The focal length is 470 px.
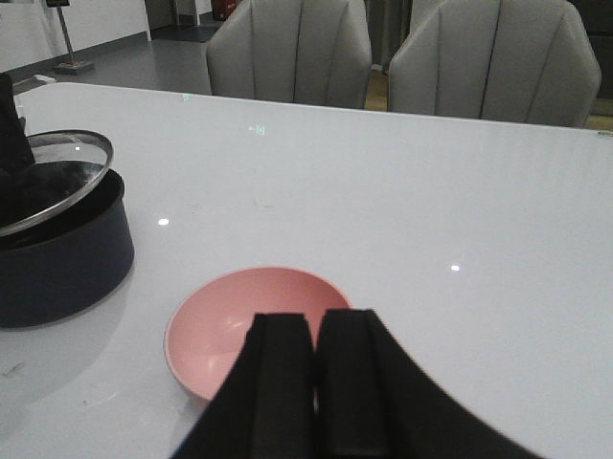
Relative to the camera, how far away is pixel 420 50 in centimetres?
115.1

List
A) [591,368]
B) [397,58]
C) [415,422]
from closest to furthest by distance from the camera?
[415,422]
[591,368]
[397,58]

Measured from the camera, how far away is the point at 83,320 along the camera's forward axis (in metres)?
0.42

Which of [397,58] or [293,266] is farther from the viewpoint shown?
[397,58]

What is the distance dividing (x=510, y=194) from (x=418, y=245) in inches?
6.86

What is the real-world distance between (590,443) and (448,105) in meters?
1.02

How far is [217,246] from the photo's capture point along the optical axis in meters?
0.52

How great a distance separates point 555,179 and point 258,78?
3.104 feet

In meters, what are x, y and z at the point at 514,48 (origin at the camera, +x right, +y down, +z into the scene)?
(0.501, -0.405, 1.130)

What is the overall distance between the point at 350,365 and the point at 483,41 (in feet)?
4.07

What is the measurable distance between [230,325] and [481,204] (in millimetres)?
362

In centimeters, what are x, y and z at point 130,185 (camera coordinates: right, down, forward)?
(-23.4, -4.4, 63.9)

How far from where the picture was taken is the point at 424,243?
51.6 cm

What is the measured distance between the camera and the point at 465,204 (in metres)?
0.59

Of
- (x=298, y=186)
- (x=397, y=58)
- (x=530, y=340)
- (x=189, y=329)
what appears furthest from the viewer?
(x=397, y=58)

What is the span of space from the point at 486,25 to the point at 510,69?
12.2cm

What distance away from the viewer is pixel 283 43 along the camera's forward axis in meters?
1.34

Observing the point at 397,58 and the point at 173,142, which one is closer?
the point at 173,142

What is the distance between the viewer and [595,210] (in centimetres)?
56.5

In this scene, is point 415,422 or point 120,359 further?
point 120,359

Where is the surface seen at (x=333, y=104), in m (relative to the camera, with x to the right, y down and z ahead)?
(0.083, -0.315, 1.306)

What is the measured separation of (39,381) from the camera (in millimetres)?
367

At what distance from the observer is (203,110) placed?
2.939 feet
